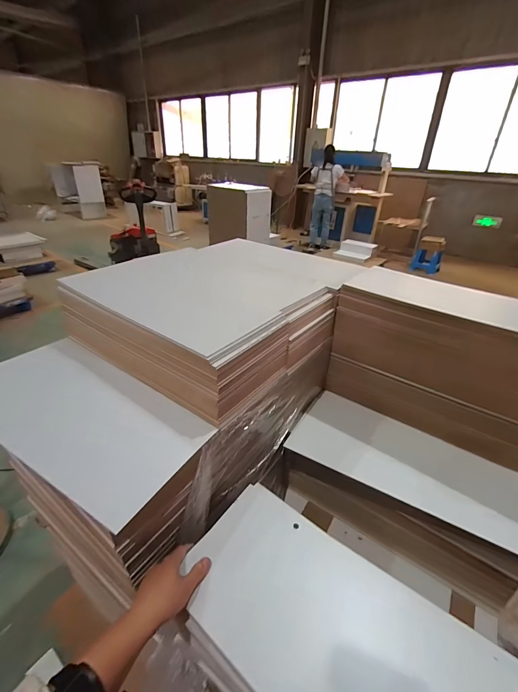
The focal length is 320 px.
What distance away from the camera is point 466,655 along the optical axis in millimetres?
422

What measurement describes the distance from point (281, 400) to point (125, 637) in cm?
46.4

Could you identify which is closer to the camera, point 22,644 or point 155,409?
point 155,409

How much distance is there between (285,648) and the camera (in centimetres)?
43.6

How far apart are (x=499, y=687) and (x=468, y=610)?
1.129 ft

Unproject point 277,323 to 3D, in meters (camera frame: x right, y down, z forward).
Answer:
(0.037, -0.044, 0.640)

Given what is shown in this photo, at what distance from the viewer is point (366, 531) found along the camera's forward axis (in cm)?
80.5

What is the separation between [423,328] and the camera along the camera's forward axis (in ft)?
2.538

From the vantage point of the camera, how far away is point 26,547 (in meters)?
1.354

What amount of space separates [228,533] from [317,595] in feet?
0.526

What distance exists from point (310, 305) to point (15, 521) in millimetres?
1606

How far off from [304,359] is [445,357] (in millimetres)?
335

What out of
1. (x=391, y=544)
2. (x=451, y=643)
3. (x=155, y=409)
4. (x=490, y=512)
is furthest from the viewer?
(x=155, y=409)

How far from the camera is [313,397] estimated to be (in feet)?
2.955

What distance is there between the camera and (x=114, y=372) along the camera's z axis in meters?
0.922

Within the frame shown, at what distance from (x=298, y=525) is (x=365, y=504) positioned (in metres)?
0.304

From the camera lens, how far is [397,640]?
1.420ft

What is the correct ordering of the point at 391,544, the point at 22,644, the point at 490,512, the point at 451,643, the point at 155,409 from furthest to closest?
the point at 22,644
the point at 155,409
the point at 391,544
the point at 490,512
the point at 451,643

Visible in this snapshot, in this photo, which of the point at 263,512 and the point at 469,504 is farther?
the point at 469,504

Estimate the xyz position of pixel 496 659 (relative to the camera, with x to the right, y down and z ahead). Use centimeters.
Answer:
(31.2, 41.1, 42.3)

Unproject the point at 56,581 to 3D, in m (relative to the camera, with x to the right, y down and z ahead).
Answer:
(-0.808, 0.936, 1.283)

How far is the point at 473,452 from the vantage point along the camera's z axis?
75.0cm

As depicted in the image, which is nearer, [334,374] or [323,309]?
[323,309]
